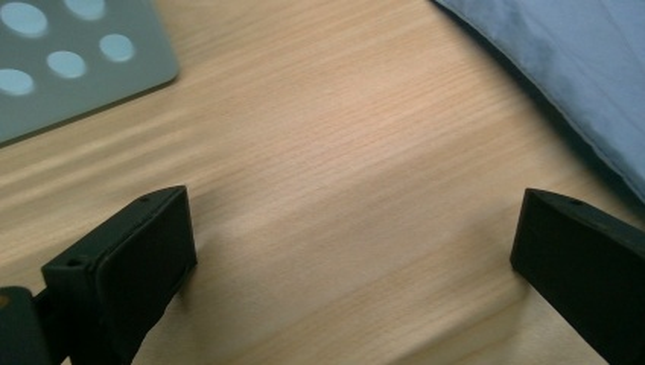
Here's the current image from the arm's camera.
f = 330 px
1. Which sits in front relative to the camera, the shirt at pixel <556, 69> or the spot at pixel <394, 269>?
spot at pixel <394, 269>
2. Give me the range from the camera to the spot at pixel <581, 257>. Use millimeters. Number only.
67
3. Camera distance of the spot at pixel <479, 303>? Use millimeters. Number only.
93
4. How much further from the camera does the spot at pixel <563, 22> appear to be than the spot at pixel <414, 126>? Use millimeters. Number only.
21
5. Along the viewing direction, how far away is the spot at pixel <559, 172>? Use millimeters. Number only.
109
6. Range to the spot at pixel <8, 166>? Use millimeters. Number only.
112
